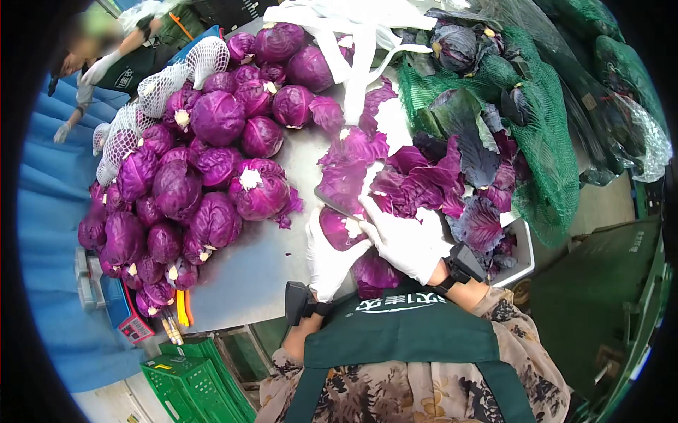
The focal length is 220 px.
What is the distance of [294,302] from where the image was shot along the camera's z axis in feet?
0.997

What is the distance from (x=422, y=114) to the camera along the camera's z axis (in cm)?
39.4

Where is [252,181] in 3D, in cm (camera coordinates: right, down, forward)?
(-16.8, -5.5, 34.7)

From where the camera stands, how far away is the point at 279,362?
11.87 inches

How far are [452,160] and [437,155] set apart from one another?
68 mm

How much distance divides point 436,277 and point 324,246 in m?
0.186

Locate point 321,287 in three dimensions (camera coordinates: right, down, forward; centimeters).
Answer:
(-4.5, 12.1, 33.6)

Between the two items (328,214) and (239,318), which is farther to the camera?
(239,318)

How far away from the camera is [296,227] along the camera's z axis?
0.449m

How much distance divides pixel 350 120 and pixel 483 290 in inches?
17.17

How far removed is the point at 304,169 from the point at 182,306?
50.9cm

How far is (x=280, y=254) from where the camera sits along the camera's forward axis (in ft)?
1.455

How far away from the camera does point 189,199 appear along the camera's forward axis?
301 millimetres

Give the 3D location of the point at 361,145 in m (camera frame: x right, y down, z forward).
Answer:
(0.025, -0.147, 0.456)

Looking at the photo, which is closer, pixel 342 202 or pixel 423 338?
pixel 423 338

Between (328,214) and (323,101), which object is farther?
(323,101)

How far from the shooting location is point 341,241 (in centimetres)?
34.4

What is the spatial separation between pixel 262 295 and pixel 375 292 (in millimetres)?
250

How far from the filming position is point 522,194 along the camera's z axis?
0.404 metres

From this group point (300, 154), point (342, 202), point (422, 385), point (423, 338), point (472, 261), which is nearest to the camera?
point (422, 385)

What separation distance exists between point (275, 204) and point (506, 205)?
1.594ft

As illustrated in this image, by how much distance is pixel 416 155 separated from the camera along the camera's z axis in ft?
1.261

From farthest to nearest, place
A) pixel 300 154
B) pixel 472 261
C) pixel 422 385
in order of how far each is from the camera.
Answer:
pixel 300 154 → pixel 472 261 → pixel 422 385
